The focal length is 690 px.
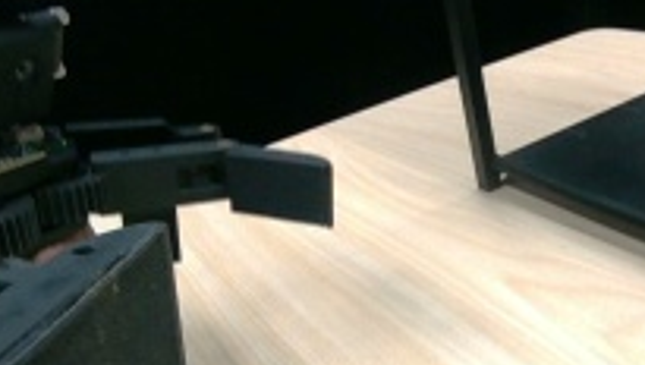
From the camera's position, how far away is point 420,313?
0.286 meters

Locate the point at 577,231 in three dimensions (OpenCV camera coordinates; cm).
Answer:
(12.2, 2.3, 31.4)

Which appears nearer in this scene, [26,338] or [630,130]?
[26,338]

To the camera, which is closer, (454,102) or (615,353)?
(615,353)

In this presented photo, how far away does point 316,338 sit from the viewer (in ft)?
0.952

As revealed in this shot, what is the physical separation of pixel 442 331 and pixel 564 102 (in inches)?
9.61

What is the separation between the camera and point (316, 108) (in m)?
1.347

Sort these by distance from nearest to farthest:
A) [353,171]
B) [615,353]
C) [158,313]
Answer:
[158,313], [615,353], [353,171]

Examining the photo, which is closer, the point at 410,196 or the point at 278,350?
the point at 278,350

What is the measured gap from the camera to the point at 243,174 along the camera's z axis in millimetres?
263

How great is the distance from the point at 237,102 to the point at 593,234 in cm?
102.4

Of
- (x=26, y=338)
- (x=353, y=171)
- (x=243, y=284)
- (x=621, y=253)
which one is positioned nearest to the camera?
(x=26, y=338)

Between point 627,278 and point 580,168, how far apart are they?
9.2cm

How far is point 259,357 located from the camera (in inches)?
11.36

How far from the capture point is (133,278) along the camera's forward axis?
0.291ft

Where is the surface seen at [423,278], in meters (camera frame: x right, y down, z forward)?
(0.047, 0.044, 0.310)

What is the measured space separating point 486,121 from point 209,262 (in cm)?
16.7

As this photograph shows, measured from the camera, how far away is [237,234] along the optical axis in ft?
1.320

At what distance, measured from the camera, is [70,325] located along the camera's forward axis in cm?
7.6

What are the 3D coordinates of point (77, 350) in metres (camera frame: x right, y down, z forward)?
(-0.025, 0.018, 0.077)

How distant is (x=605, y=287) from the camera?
0.266m

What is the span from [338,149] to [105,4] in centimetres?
77.9

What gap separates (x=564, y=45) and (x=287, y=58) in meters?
0.775
